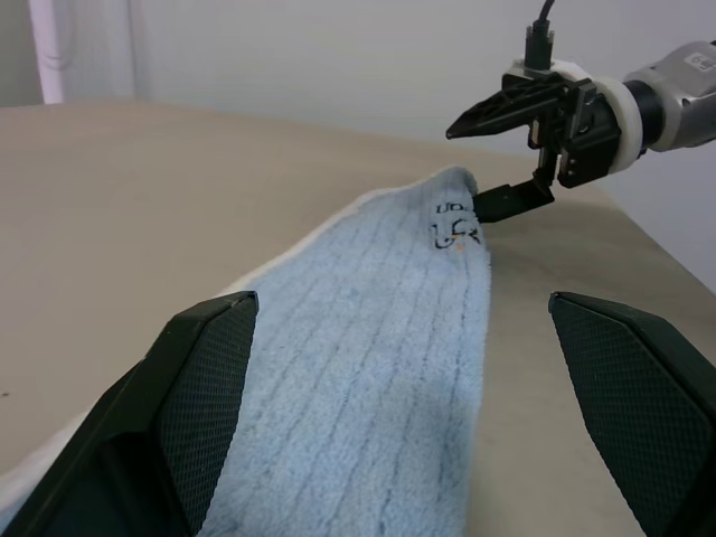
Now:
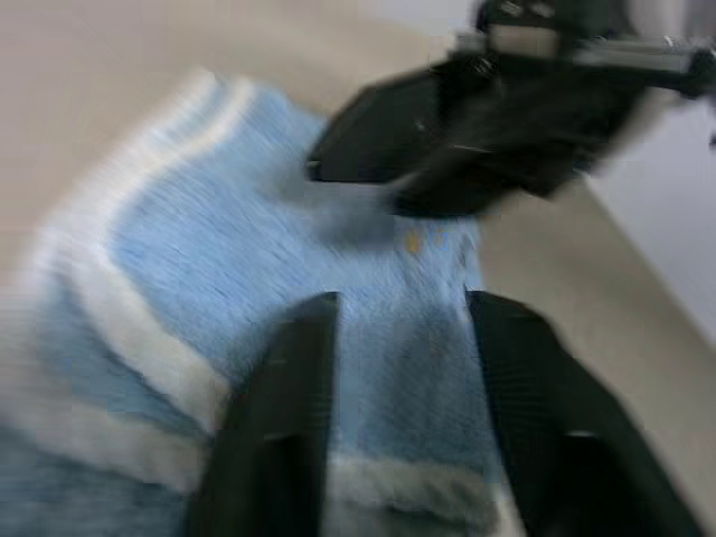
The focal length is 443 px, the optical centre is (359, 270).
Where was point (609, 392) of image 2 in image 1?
on the gripper
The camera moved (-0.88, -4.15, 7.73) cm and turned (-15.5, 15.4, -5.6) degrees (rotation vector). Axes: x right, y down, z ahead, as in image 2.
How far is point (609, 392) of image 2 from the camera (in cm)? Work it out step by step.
Same point in image 1: it moves with the camera, so can't triangulate
Depth by eye: about 7.3 cm
